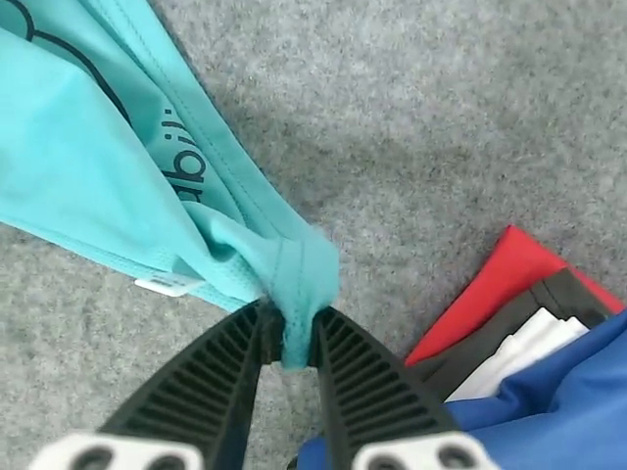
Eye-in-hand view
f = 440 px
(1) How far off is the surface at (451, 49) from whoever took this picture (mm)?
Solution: 202 millimetres
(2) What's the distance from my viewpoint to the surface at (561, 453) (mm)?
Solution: 164 millimetres
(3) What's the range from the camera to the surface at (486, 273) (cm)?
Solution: 21.9 centimetres
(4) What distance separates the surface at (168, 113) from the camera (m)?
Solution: 0.181 metres
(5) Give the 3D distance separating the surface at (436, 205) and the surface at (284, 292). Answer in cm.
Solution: 11.3 centimetres
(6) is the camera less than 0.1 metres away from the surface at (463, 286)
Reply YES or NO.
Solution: NO
